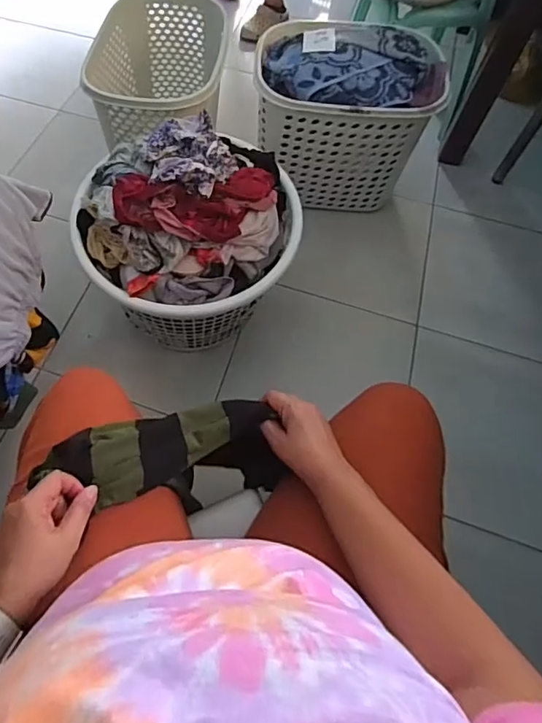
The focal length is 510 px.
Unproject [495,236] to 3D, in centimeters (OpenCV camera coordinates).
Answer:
(59.1, -35.7, 139.8)

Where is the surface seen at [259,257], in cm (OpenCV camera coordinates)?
(-2.5, -21.0, 95.7)

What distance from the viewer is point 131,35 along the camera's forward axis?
116.5 centimetres

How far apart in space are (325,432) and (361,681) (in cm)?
33.5

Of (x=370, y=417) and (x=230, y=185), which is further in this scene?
(x=230, y=185)

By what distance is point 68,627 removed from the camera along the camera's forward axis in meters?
0.333

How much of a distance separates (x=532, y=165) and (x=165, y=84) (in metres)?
1.054

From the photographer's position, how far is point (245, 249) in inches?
37.02

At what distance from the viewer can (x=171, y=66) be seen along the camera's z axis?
1.289 m

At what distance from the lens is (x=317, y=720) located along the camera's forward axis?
28.6 cm

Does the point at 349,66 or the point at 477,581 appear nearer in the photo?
the point at 349,66

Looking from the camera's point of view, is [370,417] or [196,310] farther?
[196,310]

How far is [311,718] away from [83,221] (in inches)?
33.58

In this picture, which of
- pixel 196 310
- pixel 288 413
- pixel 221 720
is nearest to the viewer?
pixel 221 720

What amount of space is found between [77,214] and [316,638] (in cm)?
83.4

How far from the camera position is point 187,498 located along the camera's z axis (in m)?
0.722

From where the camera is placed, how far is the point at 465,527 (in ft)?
4.025

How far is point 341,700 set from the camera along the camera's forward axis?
11.75 inches

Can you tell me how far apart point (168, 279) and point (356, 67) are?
0.617 m

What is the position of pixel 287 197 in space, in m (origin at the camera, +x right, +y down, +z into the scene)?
(0.031, -0.348, 1.016)

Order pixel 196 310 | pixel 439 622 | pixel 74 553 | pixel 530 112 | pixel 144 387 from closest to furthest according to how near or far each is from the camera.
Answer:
1. pixel 439 622
2. pixel 74 553
3. pixel 196 310
4. pixel 144 387
5. pixel 530 112

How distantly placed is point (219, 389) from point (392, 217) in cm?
67.5

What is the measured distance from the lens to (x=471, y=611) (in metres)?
0.479
